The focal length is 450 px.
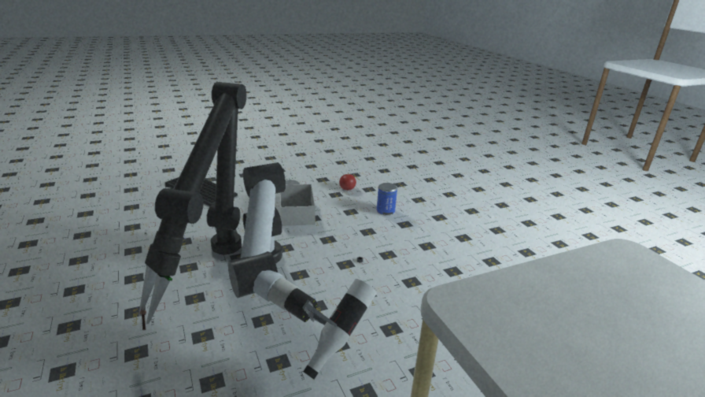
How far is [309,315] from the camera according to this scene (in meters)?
1.03

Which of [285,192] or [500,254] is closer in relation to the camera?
[500,254]

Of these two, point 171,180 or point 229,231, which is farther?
point 171,180

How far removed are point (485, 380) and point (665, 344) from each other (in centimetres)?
24.7

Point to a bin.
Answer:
(297, 199)

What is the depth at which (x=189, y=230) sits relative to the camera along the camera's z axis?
158.8 centimetres

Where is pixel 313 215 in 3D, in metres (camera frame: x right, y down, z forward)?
(-0.142, 0.062, 1.643)

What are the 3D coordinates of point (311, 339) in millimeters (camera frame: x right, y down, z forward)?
(-104, 362, 1160)

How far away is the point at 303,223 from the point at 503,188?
93.7 cm

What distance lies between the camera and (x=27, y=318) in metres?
1.18

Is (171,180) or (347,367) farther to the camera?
(171,180)

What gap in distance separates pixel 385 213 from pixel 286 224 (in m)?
0.39

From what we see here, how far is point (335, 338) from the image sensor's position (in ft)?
3.19

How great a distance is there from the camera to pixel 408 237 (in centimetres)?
161.4

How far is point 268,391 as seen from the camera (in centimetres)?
101.4

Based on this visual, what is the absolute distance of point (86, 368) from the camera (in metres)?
1.05

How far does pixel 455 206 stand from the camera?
72.40 inches

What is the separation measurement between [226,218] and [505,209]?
43.44 inches

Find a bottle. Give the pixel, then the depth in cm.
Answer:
(344, 323), 98.5 cm

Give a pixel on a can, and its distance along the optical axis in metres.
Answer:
(386,198), 1.709 metres
